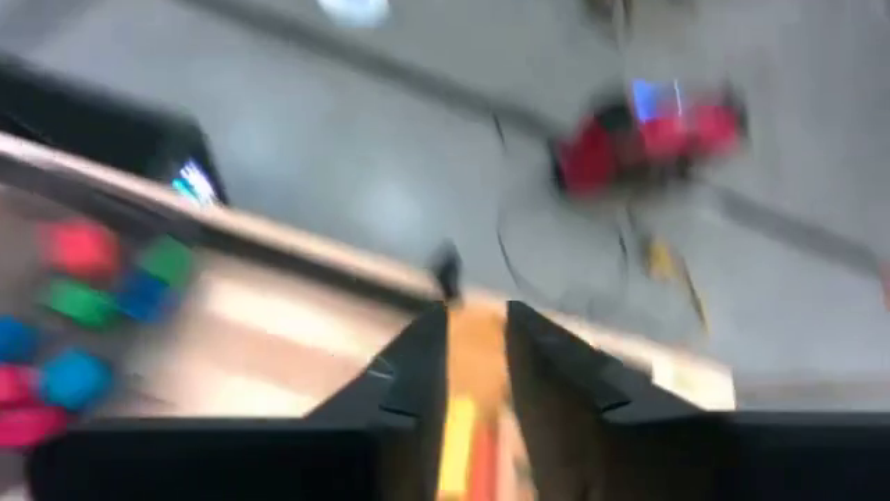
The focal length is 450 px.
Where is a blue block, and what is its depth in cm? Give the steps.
Position in the image: (75, 375)
Opposite edges: (67, 408), (83, 352)
Size in pixels = √((83 - 67)² + (408 - 352)²) = 58 px
True size ≈ 4.5 cm
Depth = focal length · true size / size in pixels = 450 · 4.5 / 58 = 34.9 cm
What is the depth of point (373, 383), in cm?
6.7
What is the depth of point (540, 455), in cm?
8.2
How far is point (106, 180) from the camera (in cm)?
40.7
